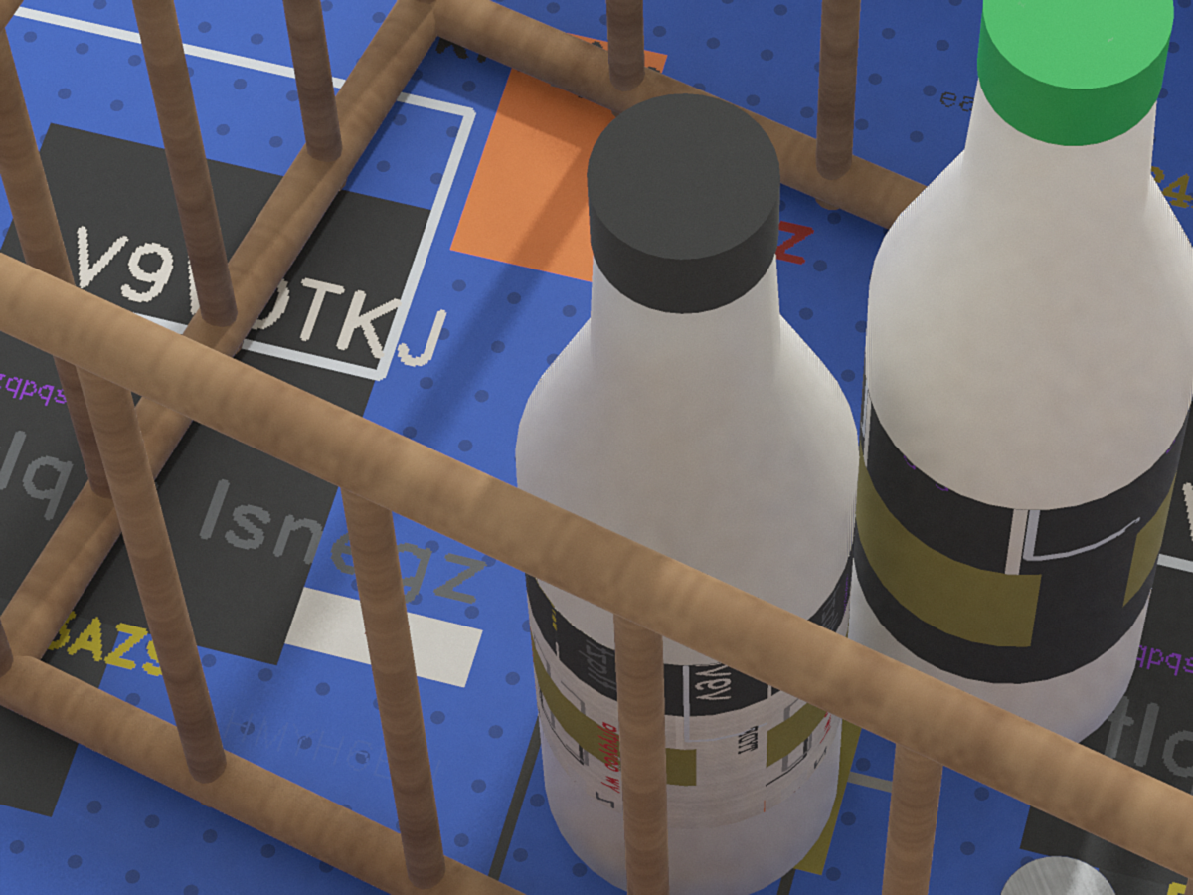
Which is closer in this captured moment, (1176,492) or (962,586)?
(962,586)

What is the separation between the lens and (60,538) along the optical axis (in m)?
0.866

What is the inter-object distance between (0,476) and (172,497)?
0.037 m

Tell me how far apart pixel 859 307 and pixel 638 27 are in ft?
0.251

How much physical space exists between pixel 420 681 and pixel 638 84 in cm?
14.4

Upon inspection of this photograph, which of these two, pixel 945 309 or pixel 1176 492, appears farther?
pixel 1176 492

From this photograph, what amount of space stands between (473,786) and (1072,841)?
122mm

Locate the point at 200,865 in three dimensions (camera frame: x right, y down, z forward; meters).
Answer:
(-0.080, 0.084, 0.846)

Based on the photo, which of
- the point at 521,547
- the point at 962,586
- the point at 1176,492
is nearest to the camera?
the point at 521,547

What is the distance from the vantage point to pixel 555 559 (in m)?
0.659

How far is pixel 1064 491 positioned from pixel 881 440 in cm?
3.8

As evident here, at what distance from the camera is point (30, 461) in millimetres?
889

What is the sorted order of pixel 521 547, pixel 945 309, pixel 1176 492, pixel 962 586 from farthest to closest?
pixel 1176 492 > pixel 962 586 > pixel 945 309 > pixel 521 547

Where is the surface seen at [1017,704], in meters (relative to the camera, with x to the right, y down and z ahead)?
(0.083, 0.051, 0.825)

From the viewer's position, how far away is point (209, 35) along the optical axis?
93.8 centimetres

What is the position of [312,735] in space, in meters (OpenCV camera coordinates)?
(-0.058, 0.059, 0.858)

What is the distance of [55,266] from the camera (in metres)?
0.786

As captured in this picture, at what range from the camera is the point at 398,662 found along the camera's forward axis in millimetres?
735

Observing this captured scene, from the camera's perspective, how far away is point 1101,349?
715 mm

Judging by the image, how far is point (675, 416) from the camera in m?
0.685

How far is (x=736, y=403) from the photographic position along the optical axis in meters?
0.686

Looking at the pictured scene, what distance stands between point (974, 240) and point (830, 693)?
0.097 metres

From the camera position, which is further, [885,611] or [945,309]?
[885,611]
